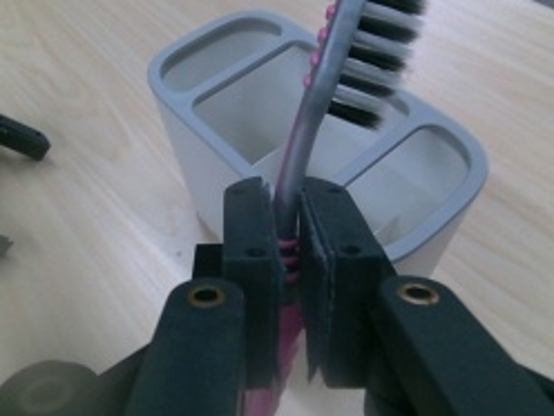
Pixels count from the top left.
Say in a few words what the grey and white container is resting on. A light wood-grain surface
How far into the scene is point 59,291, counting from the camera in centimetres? approximately 28.6 cm
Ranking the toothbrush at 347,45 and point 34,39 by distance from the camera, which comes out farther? point 34,39
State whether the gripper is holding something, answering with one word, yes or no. Yes
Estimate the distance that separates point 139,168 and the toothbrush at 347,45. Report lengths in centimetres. approximately 26.8 cm
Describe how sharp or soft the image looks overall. The image looks rather soft and slightly hazy, with low resolution.
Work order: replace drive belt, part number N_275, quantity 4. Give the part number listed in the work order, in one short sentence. The part number listed is N_275.
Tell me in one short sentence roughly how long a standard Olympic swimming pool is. A standard Olympic swimming pool is 50 metres long.
